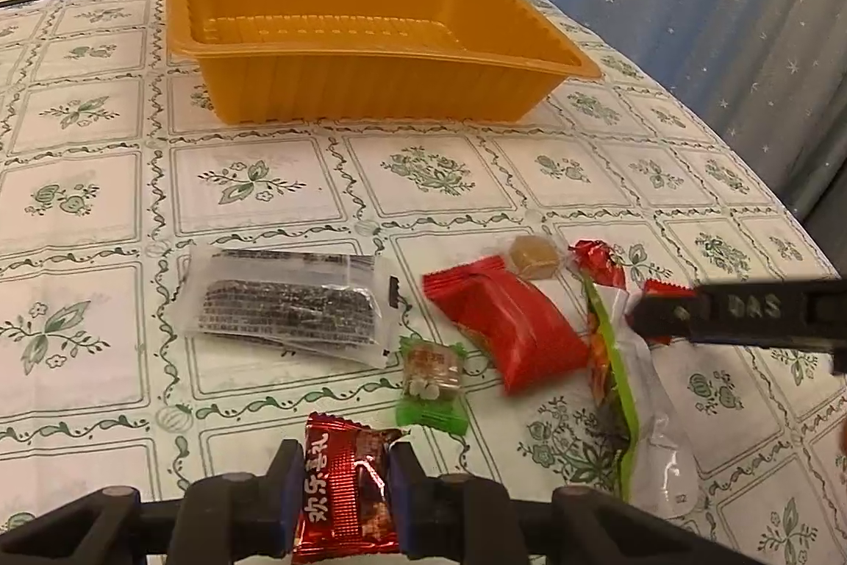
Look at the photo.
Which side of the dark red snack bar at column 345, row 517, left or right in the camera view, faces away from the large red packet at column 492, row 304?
left
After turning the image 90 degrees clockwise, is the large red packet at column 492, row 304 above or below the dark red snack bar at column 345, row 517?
below
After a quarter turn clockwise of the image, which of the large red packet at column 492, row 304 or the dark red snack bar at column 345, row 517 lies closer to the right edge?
the large red packet
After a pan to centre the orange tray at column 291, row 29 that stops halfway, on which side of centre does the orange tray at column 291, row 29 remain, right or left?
left
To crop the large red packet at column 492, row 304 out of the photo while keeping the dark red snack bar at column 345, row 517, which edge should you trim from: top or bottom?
top
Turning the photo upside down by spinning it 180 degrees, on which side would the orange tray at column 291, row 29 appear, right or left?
right
